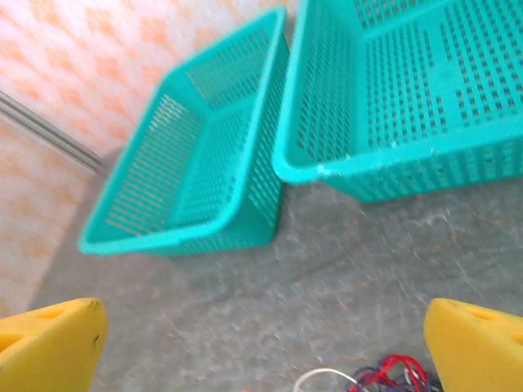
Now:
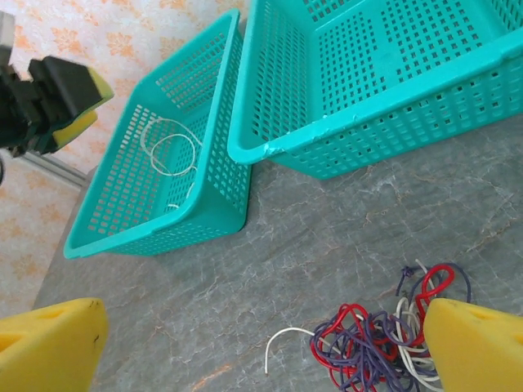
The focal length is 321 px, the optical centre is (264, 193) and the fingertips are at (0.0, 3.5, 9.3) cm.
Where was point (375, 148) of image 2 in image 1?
[434, 179]
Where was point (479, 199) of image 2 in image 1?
out of view
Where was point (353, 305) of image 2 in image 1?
[404, 356]
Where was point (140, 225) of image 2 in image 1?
[166, 232]
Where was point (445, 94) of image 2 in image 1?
out of view
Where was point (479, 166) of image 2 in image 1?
out of view
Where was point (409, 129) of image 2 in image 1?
[479, 165]
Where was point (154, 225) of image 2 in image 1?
[181, 235]
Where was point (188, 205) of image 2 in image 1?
[222, 218]
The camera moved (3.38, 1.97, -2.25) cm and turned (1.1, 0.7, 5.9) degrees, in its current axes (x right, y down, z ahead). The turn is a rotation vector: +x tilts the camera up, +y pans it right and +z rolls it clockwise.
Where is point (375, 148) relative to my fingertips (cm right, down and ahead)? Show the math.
Match in image 1: (434, 179)
Lens distortion: small
Without the rotation = (434, 179) rotated by (-1.1, -0.7, -5.9) degrees = (427, 168)
Disparity in x = 427 - 375 = 52 px
Pixels from centre = 427 - 264 = 163 px
Depth = (focal length * move right - pixels from centre * move ahead) / disparity = (321 * 3.38 - 163 * (-2.25)) / 52 = (1084.98 - (-366.75)) / 52 = 1451.73 / 52 = 27.9 cm
Right of the camera = (x - centre x) * depth / focal length = (375 - 264) * 27.9 / 321 = 9.6 cm
Down from the camera = (y - centre y) * depth / focal length = (148 - 193) * 27.9 / 321 = -3.9 cm
Offset = (right, down, depth) - fingertips = (9.6, -3.9, 27.9) - (0.0, 3.5, 9.3) = (9.6, -7.4, 18.6) cm
Between the fingers? no
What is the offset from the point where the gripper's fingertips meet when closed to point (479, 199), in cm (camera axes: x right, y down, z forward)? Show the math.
Match in image 1: out of view, so can't triangulate
Depth by eye ≈ 23.9 cm
Right of the camera ≈ 16.2 cm
Down from the camera ≈ 0.5 cm
Offset = (right, down, depth) - fingertips = (16.2, 0.5, 23.9) - (0.0, 3.5, 9.3) = (16.2, -3.0, 14.6) cm
Between the fingers? no
